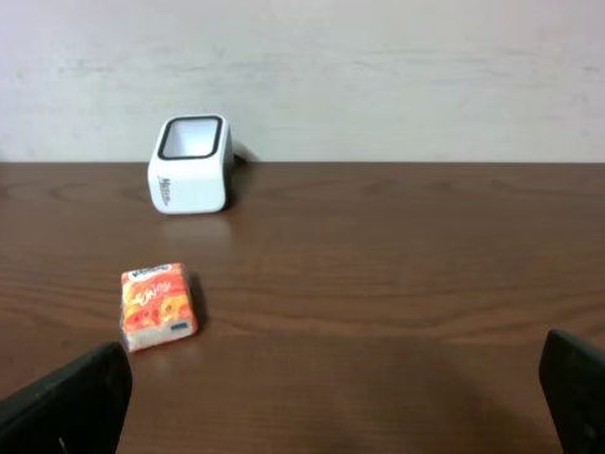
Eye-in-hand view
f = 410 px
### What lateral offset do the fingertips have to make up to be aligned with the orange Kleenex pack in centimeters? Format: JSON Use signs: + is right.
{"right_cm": -12.8}

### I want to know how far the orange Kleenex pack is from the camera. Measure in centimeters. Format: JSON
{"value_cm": 30.8}

